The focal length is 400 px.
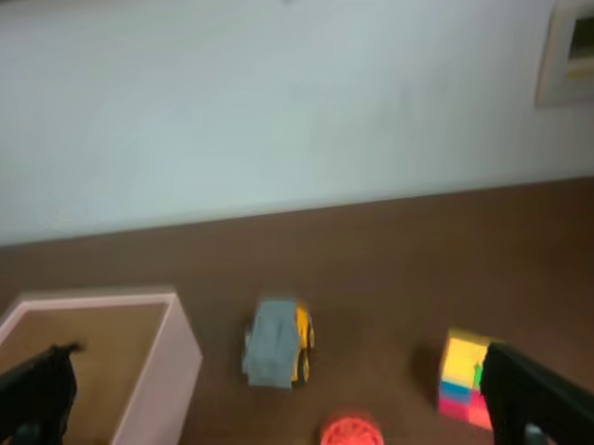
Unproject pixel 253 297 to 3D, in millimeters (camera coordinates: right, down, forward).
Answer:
(-59, 98, 527)

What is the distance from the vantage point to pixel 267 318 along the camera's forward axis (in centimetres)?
40.0

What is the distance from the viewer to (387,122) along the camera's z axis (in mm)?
632

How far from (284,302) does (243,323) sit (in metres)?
0.098

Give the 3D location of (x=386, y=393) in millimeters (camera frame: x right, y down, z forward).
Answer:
(86, 166, 395)

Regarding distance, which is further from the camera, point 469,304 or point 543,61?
point 543,61

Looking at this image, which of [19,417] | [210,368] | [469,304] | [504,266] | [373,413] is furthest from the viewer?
[504,266]

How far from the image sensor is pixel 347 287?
522 mm

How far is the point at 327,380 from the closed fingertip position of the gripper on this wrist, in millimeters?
345

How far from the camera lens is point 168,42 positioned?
1.853 ft

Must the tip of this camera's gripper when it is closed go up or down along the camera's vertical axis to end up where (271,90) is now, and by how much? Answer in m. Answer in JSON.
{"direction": "up", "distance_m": 0.234}

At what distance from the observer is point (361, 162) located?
66.9 centimetres

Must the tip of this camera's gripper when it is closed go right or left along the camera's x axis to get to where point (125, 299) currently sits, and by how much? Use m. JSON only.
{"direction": "left", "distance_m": 0.173}

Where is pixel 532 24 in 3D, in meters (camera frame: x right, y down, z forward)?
(0.316, -0.267, 0.559)

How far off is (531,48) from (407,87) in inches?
6.63

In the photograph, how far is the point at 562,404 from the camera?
0.072 m

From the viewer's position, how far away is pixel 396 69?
23.20 inches

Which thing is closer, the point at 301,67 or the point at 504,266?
the point at 504,266

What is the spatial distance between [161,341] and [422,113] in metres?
0.495

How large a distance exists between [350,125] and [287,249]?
0.712ft

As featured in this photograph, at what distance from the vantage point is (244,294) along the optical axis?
1.751 feet

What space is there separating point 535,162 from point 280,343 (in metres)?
0.533

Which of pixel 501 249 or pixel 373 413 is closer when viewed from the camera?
pixel 373 413

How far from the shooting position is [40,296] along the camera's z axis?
1.925 feet

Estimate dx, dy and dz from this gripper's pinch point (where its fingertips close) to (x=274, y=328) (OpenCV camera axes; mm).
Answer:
(-15, 68, 295)

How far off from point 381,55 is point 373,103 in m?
0.069

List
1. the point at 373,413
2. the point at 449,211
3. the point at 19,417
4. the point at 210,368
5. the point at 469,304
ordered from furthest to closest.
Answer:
the point at 449,211 > the point at 469,304 > the point at 210,368 > the point at 373,413 > the point at 19,417
